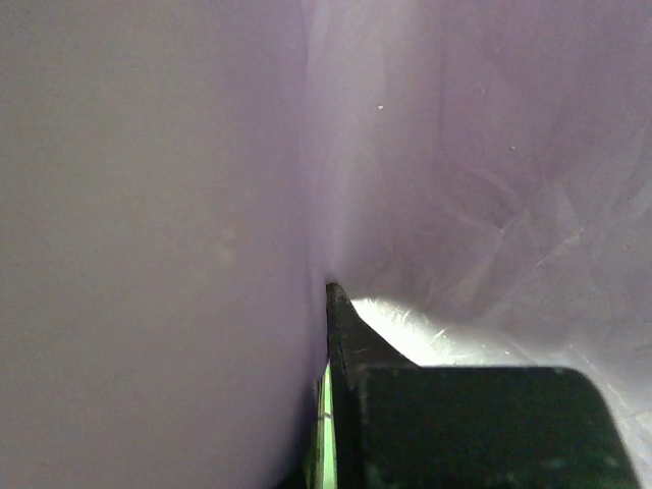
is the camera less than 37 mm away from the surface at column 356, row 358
no
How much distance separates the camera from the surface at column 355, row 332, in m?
0.095 m
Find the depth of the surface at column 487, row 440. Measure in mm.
29 mm
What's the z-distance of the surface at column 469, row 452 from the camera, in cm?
2.9 cm
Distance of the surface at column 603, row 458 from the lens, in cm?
2.9 cm
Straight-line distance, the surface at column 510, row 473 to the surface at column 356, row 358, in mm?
52 mm
